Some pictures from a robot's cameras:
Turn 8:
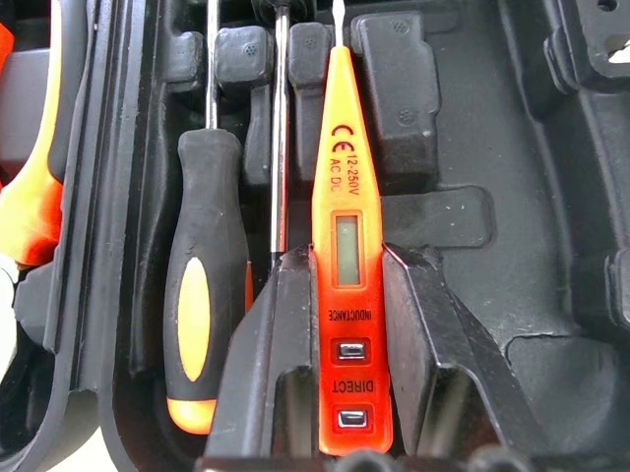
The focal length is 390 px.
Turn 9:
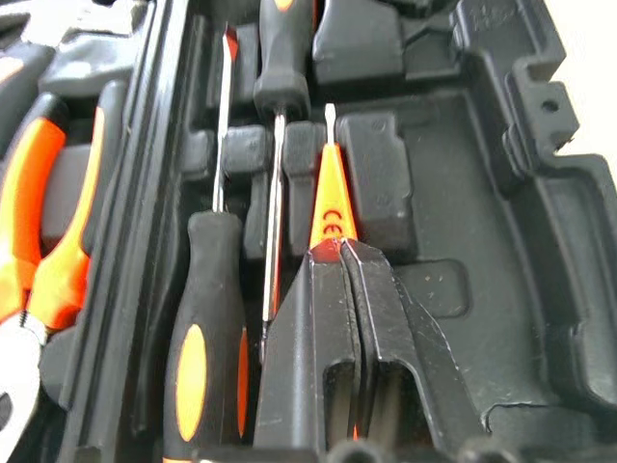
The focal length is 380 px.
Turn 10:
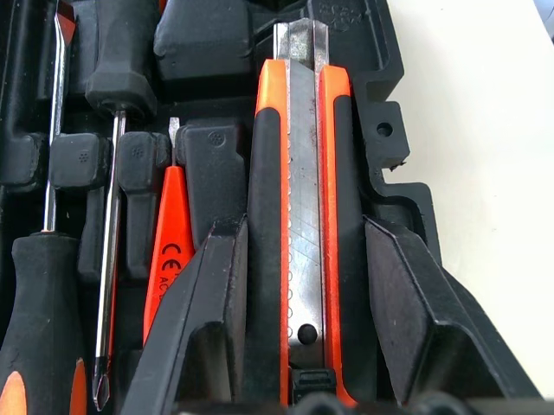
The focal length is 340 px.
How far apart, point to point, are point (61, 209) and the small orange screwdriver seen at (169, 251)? 4.4 cm
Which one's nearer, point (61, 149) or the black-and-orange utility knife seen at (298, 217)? the black-and-orange utility knife seen at (298, 217)
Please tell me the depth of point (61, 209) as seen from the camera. 11.6 cm
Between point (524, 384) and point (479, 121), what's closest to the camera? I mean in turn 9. point (524, 384)
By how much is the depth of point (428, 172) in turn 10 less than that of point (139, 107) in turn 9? 2.7 cm
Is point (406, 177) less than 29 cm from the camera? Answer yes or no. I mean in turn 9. yes
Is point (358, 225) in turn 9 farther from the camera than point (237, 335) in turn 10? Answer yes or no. yes
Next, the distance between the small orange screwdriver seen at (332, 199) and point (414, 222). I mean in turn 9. 2.8 cm
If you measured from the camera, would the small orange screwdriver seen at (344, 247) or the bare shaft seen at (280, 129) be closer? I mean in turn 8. the small orange screwdriver
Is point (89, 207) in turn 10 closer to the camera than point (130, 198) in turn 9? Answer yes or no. yes
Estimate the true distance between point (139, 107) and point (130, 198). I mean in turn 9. 4.0 cm
